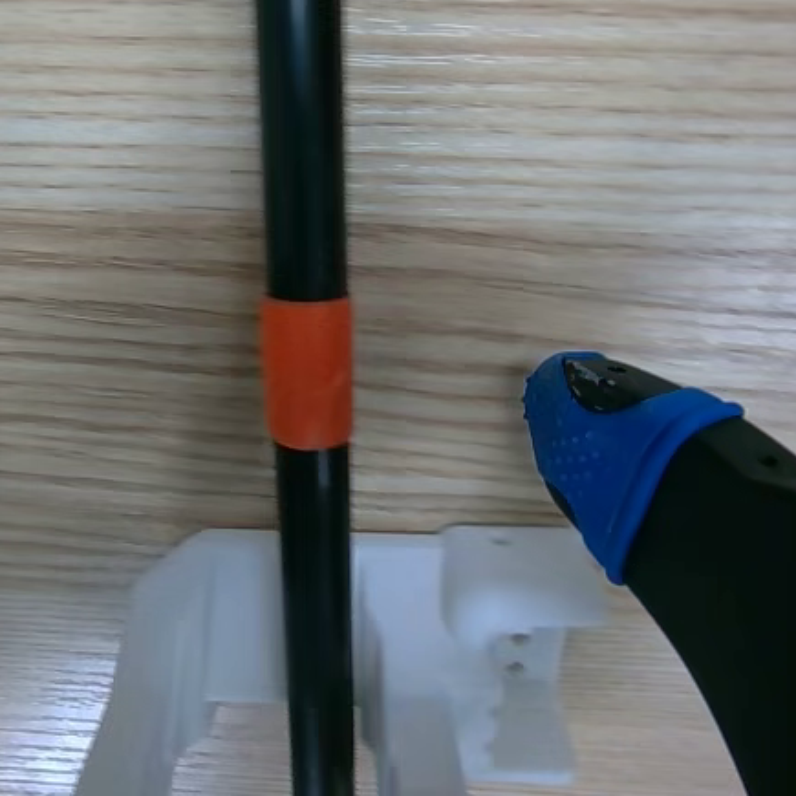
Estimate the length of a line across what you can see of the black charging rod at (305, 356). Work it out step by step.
True size ≈ 1.2 cm
Opposite edges: (262, 357), (352, 355)
Apparent size = √((352 - 262)² + (357 - 355)²) = 90 px
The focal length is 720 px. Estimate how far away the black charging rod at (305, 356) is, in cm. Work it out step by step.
Distance from the camera = focal length · true size / apparent size = 720 · 1.2 / 90 = 9.6 cm
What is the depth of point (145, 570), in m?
0.150
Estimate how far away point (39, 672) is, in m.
0.164
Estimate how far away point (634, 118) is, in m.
0.111
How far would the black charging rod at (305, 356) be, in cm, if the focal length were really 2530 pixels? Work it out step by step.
Distance from the camera = focal length · true size / apparent size = 2530 · 1.2 / 90 = 33.7 cm
